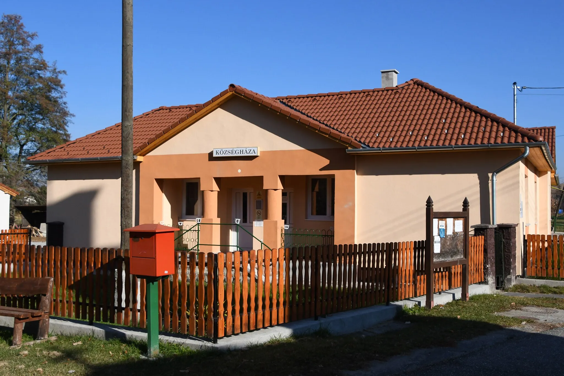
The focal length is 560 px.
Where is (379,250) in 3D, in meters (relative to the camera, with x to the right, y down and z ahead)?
(1.65, 1.05, 9.48)

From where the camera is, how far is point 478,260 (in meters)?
12.7

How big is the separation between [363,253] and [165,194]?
1101cm

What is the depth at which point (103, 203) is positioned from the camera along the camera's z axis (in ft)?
62.9

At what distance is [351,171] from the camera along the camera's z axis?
1527 cm

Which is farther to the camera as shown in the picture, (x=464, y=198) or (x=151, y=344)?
(x=464, y=198)

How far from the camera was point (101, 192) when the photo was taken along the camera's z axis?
1923cm

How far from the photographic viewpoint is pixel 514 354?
6.93m

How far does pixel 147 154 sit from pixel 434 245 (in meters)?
11.1

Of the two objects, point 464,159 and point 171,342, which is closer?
point 171,342

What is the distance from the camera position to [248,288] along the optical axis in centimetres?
739

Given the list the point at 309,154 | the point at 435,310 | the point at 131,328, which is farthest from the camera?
the point at 309,154

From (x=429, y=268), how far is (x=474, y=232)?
363 centimetres

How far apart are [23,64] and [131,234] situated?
42.0m

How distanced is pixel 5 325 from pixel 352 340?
5449 mm

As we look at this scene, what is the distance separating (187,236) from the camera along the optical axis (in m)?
18.3

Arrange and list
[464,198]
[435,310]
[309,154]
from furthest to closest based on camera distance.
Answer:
[309,154] > [464,198] > [435,310]

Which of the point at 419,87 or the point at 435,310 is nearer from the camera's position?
the point at 435,310

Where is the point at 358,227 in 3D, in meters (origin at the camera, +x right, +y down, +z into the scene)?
(2.12, 1.08, 15.52)

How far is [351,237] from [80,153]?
10336 millimetres

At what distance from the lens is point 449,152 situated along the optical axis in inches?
566

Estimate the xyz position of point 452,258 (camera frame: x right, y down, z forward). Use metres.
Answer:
(3.26, 1.35, 10.71)

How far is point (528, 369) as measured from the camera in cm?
625
